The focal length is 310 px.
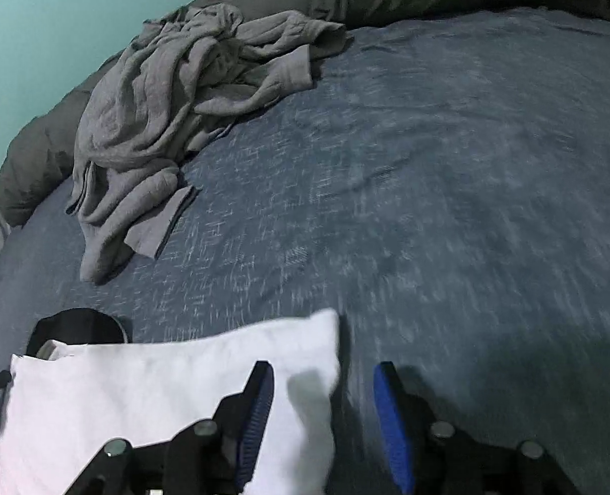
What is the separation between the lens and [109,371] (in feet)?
0.55

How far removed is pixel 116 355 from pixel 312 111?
279mm

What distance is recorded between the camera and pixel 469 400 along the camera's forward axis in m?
0.10

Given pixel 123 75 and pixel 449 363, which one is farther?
pixel 123 75

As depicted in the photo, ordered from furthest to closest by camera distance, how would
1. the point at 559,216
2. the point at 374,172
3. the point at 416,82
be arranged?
1. the point at 416,82
2. the point at 374,172
3. the point at 559,216

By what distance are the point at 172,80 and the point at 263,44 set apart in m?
0.19

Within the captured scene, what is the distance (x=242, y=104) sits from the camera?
33.8cm

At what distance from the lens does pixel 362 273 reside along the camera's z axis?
16.4 centimetres

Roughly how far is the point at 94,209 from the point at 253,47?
33.5cm

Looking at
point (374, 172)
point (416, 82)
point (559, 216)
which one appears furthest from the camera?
point (416, 82)

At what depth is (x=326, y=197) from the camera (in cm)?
21.2

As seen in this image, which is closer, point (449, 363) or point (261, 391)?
point (261, 391)

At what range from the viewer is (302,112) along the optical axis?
0.30 meters

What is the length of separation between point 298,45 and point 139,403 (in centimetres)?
45.9

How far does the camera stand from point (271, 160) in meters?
0.27

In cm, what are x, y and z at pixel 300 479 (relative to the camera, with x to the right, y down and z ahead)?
(-0.3, 9.5, 10.2)

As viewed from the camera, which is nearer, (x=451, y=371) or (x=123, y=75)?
(x=451, y=371)

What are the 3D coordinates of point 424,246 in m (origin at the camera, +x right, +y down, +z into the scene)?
(0.064, -0.002, 0.158)

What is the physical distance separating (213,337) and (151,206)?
0.610 ft

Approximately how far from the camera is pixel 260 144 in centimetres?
29.7

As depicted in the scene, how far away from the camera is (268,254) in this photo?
0.659ft

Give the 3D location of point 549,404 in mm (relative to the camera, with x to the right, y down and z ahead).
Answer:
(101, 61, 86)

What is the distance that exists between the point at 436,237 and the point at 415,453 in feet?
0.40
